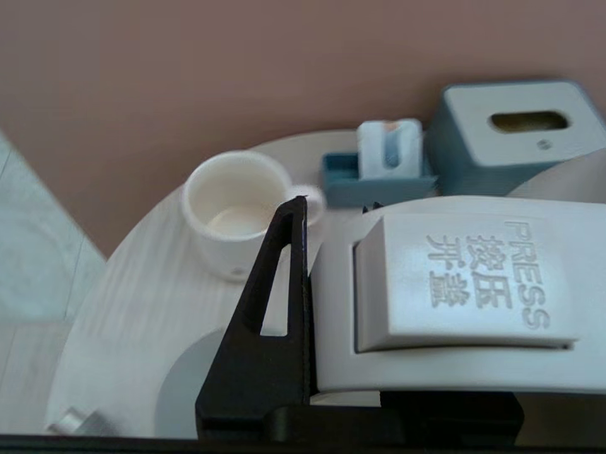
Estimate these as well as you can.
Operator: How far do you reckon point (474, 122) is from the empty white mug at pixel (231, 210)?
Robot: 27.4 centimeters
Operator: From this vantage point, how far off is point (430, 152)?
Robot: 50.5 centimeters
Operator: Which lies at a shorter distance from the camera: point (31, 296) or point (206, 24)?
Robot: Point (206, 24)
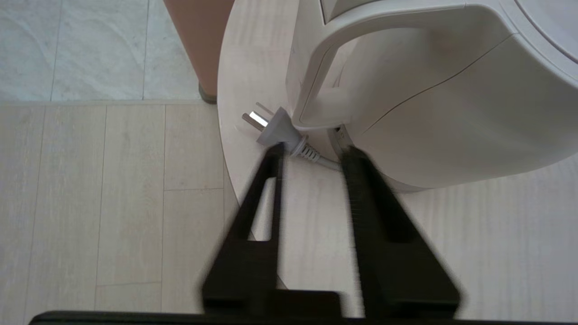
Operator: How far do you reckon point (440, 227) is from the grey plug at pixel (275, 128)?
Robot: 18.0 centimeters
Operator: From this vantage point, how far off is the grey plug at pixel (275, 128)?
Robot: 24.3 centimeters
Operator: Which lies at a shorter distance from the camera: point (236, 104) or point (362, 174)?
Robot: Point (362, 174)
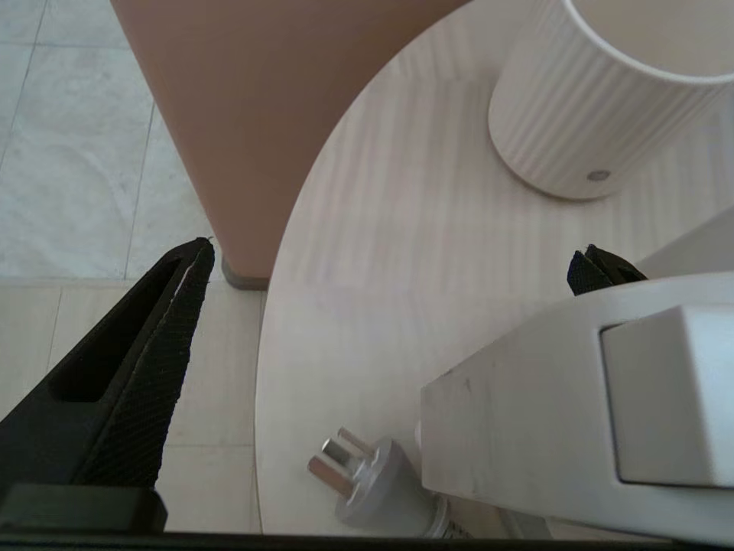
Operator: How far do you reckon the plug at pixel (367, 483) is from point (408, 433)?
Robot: 4.1 centimeters
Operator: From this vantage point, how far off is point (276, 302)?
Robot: 23.8 centimeters
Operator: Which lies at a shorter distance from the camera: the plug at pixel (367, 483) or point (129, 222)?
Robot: The plug at pixel (367, 483)
